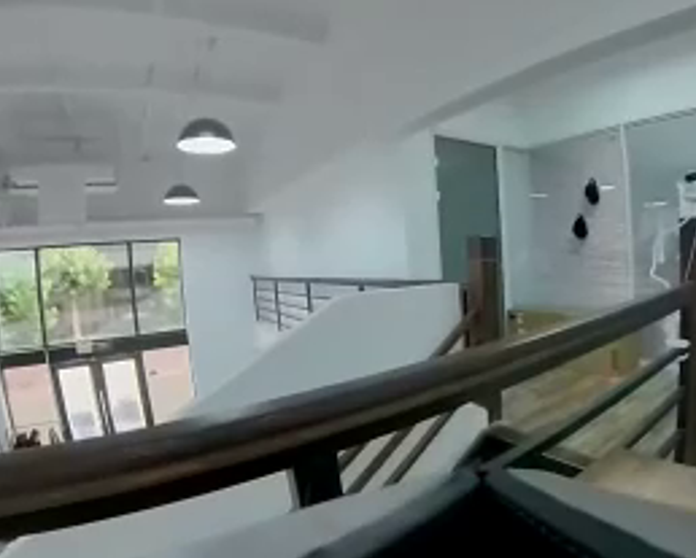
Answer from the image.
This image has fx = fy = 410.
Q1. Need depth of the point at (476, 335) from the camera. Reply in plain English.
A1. In this image, the depth of the point at (476, 335) is roughly 2.57 m.

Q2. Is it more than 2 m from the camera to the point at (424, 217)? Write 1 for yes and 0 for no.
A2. 1

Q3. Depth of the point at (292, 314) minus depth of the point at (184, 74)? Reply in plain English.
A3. With the point at (184, 74) set to zero depth, the point at (292, 314) sits at 1.39 m.

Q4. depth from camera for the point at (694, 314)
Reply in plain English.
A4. The camera is separated from the point at (694, 314) by 1.22 m.

